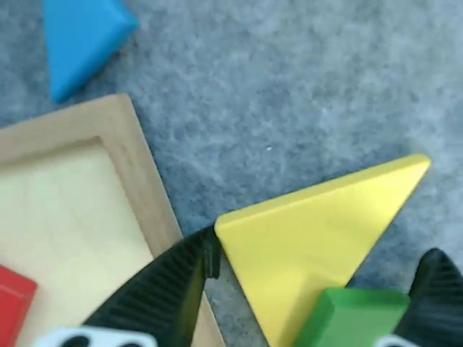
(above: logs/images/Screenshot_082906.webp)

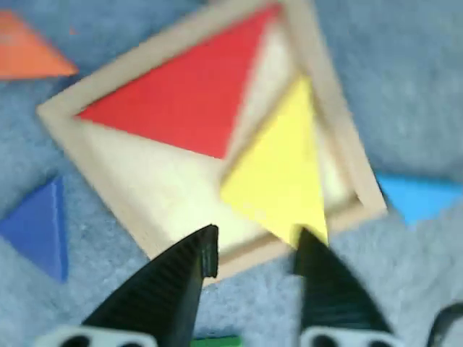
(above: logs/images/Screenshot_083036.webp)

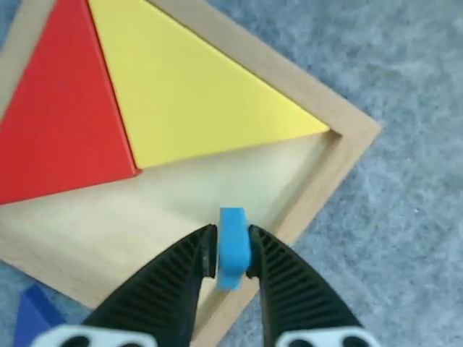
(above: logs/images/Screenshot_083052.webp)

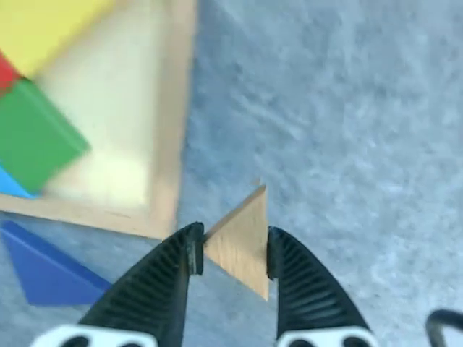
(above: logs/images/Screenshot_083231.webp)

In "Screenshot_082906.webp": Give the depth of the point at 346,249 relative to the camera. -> 105 millimetres from the camera.
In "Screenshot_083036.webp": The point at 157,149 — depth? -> It's 157 millimetres away.
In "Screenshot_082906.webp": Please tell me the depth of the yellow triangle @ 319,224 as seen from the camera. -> Roughly 101 millimetres from the viewpoint.
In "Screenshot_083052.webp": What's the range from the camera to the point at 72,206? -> The point at 72,206 sits about 127 millimetres away.
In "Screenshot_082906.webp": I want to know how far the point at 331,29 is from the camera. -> Its depth is about 92 millimetres.
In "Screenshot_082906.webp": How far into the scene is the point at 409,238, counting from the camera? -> Maybe 111 millimetres.
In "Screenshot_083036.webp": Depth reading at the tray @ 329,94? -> 142 millimetres from the camera.
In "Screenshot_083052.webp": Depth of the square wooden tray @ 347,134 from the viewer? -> It's about 112 millimetres away.
